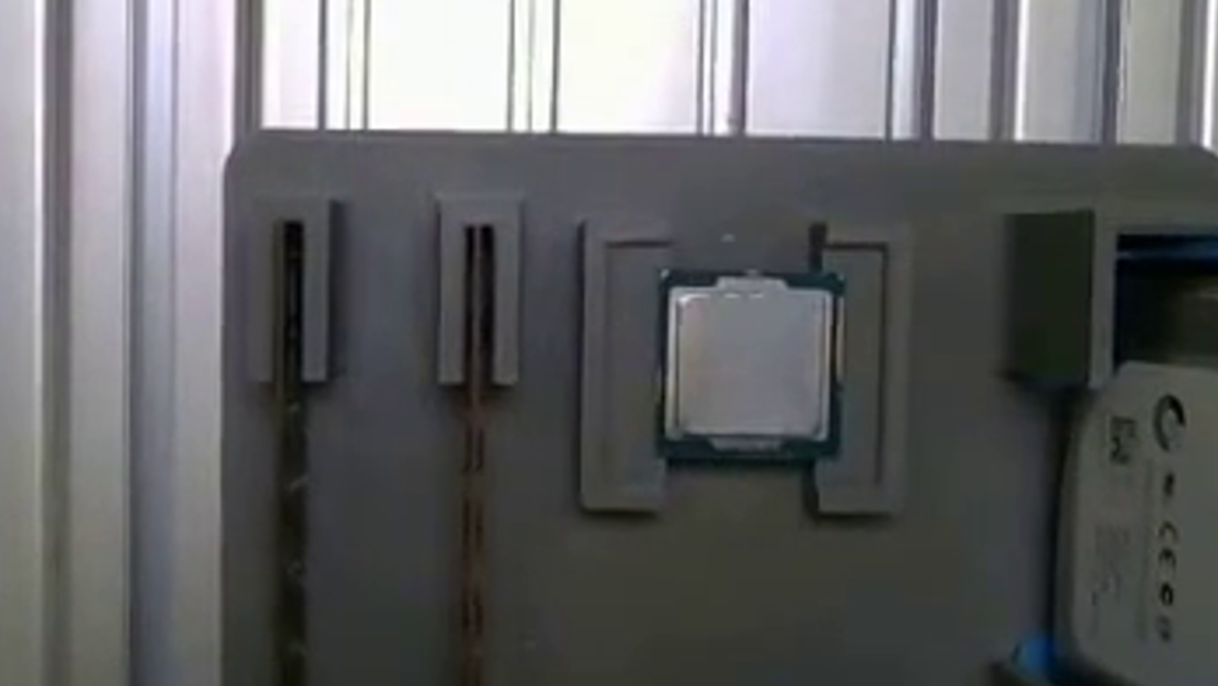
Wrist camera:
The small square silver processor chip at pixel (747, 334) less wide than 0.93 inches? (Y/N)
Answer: N.
